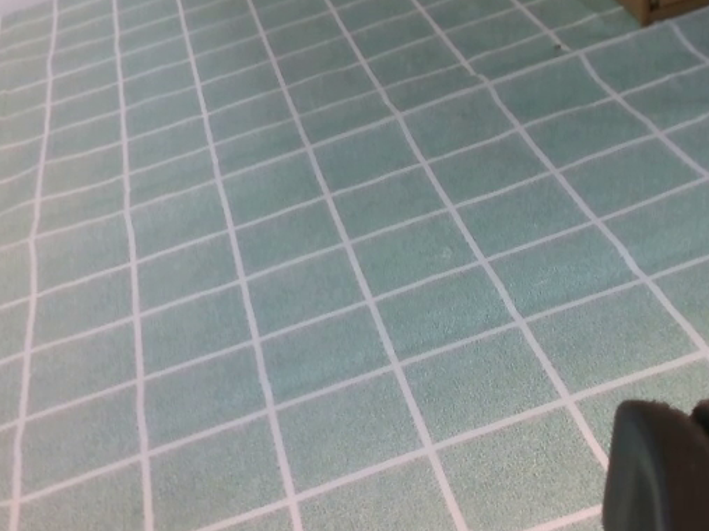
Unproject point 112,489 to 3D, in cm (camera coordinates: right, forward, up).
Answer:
(-8.2, 28.8, -7.6)

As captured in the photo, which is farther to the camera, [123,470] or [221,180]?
[221,180]

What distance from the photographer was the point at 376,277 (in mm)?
339

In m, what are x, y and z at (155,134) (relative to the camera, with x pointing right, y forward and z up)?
(-0.108, 0.467, 0.071)

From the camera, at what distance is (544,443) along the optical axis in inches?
10.42

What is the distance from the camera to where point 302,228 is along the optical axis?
0.37 m

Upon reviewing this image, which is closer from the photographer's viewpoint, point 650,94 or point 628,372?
point 628,372

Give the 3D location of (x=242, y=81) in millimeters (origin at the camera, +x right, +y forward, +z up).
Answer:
(-64, 489, 105)

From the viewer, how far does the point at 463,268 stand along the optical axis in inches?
13.04

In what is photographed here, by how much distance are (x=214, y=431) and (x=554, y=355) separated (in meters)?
0.12

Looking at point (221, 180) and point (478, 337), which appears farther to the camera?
point (221, 180)

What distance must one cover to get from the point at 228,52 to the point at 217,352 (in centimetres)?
25.4

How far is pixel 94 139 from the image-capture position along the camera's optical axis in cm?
48.0

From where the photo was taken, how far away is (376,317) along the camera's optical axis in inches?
12.67

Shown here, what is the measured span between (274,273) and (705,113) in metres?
0.20

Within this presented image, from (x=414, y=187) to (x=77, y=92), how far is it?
0.26 meters

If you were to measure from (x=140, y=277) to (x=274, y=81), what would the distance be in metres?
0.16

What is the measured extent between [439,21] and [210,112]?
0.459ft

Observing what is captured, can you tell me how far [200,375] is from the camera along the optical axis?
321 mm

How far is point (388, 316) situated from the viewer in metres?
0.32

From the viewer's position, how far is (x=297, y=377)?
1.012 feet
